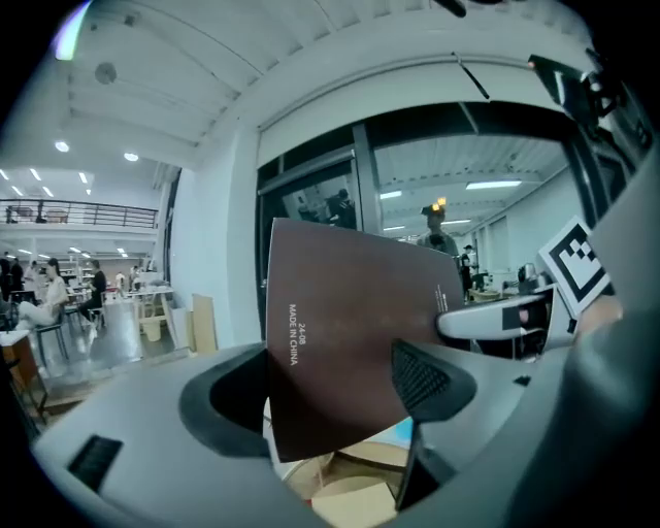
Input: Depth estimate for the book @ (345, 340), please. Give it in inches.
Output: 3.6 inches
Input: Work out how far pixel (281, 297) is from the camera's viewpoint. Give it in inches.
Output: 3.5 inches
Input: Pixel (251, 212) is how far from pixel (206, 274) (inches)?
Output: 26.0 inches
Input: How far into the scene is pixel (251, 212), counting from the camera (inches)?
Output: 44.1 inches
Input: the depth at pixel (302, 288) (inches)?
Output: 3.7 inches
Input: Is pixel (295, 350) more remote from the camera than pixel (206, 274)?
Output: No
